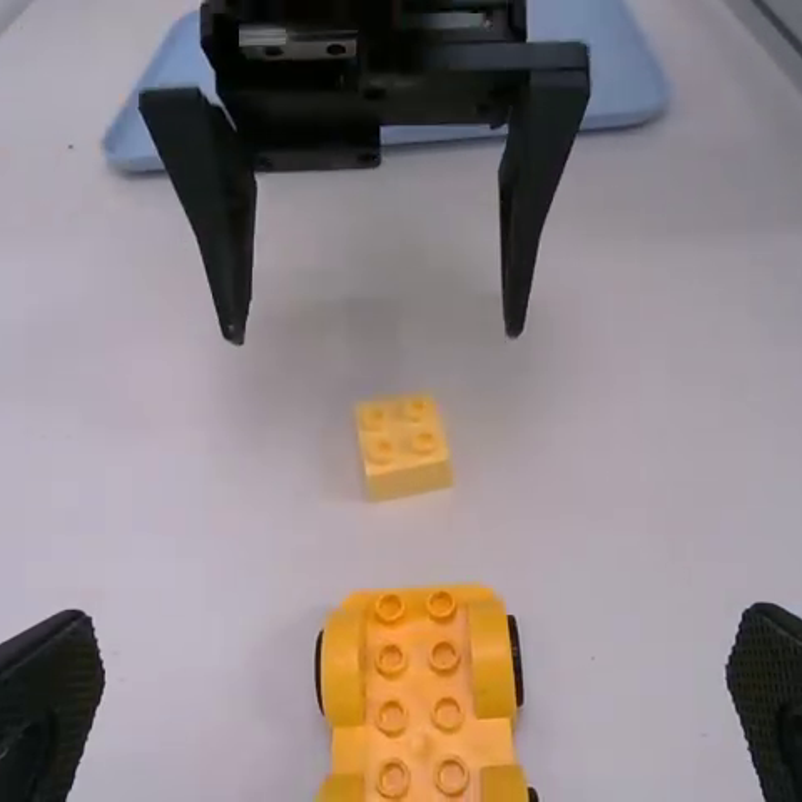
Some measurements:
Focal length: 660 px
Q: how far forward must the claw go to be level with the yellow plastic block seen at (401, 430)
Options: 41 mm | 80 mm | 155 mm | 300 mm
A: 155 mm
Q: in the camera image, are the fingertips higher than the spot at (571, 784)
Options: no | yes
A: yes
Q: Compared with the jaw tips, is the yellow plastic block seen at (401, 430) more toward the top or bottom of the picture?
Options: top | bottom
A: top
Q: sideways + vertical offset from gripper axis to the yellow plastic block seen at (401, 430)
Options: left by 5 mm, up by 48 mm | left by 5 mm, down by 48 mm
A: left by 5 mm, down by 48 mm
